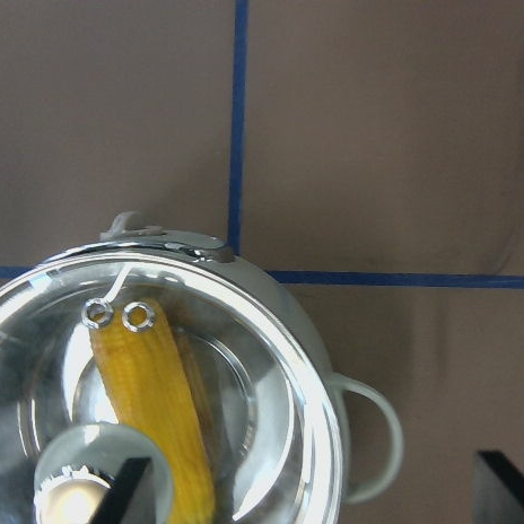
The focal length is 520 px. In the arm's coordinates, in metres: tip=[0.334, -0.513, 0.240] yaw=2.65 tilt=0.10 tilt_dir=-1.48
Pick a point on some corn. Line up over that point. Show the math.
Corn: at (140, 367)
Spot straight below the gripper: (306, 379)
Offset right in the picture ≈ -0.102 m
Offset up in the picture ≈ 0.000 m
Picture right, in the arm's axes = (cos(yaw), sin(yaw)) = (cos(2.65), sin(2.65)) = (-0.882, 0.472)
Picture up, in the arm's axes = (-sin(yaw), cos(yaw)) = (-0.472, -0.882)
Move = offset right × picture right + offset up × picture up = -0.102 × (-0.882, 0.472) + 0.000 × (-0.472, -0.882) = (0.090, -0.048) m
New position = tip + move = (0.334, -0.513) + (0.090, -0.048) = (0.424, -0.561) m
Distance to move = √(0.090² + (-0.048)²) = 0.102 m
Lined up before moving (within 0.02 m)? 0.102 ≥ 0.02, so no
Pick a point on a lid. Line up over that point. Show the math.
Lid: at (138, 339)
Spot straight below the gripper: (306, 379)
Offset right in the picture ≈ -0.103 m
Offset up in the picture ≈ 0.017 m
Picture right, in the arm's axes = (cos(yaw), sin(yaw)) = (cos(2.65), sin(2.65)) = (-0.882, 0.472)
Picture up, in the arm's axes = (-sin(yaw), cos(yaw)) = (-0.472, -0.882)
Move = offset right × picture right + offset up × picture up = -0.103 × (-0.882, 0.472) + 0.017 × (-0.472, -0.882) = (0.083, -0.064) m
New position = tip + move = (0.334, -0.513) + (0.083, -0.064) = (0.417, -0.577) m
Distance to move = √(0.083² + (-0.064)²) = 0.105 m
Lined up before moving (within 0.02 m)? 0.105 ≥ 0.02, so no
